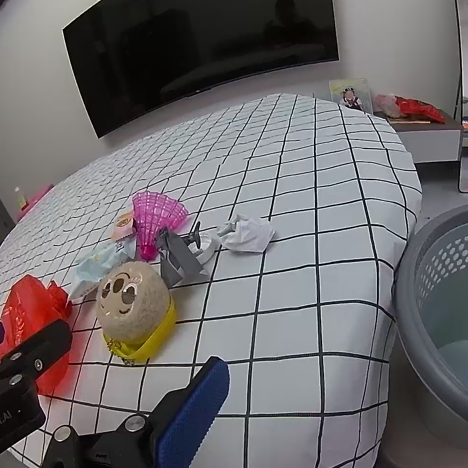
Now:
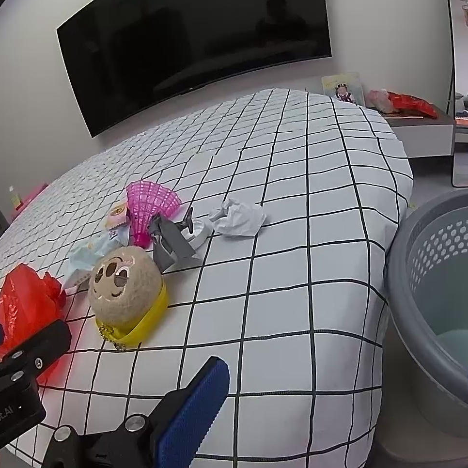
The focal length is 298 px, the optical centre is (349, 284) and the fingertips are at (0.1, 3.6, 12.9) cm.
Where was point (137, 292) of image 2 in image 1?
[145, 310]
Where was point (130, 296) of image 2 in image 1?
[138, 314]
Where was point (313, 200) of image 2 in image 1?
[322, 216]
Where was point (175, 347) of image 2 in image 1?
[184, 365]
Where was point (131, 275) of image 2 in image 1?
[138, 293]
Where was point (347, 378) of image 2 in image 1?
[354, 399]
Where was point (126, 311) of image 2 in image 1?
[134, 328]
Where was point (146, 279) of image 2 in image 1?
[154, 297]
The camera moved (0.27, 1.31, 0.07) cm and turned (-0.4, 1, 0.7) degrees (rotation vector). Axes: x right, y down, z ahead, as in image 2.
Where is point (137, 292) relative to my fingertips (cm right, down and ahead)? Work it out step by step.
Match in image 1: (145, 310)
Lens distortion: too large to triangulate
Depth ~ 17.4 cm
Right of the camera ~ -15.2 cm
Down from the camera ~ 0.6 cm
From the fingertips = (right, down, depth) - fingertips = (-15.2, 0.6, 17.4) - (0.1, 3.6, 12.9) = (-15.3, -3.0, 4.5) cm
If I closed now, would that point be between the fingertips? no
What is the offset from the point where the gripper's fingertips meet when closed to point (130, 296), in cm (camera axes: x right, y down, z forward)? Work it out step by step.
Match in image 1: (138, 314)
Lens distortion: too large to triangulate
Depth ~ 17.1 cm
Right of the camera ~ -15.6 cm
Down from the camera ~ 0.8 cm
From the fingertips = (right, down, depth) - fingertips = (-15.6, 0.8, 17.1) - (0.1, 3.6, 12.9) = (-15.7, -2.8, 4.2) cm
If I closed now, would that point be between the fingertips? no
